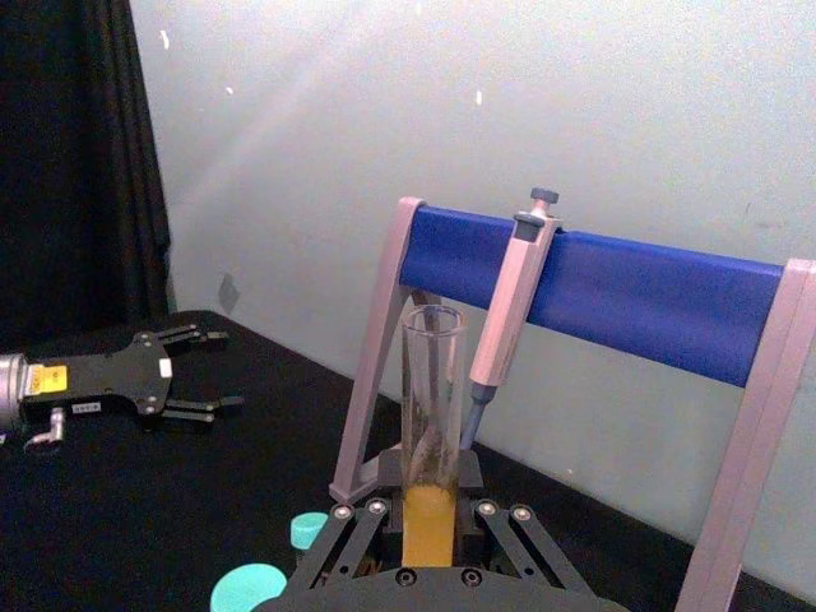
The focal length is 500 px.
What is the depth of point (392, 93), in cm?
54.6
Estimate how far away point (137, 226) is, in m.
0.953
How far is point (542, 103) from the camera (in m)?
0.439
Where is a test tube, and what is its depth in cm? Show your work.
Position in the image: (423, 510)
Edge pixels: (402, 435), (459, 436)
Size in pixels = sqrt((459 - 402)^2 + (436 - 435)^2) = 57 px
Physical size ≈ 1.5 cm
Depth = focal length * physical size / size in pixels = 500 * 1.5 / 57 = 13.2 cm
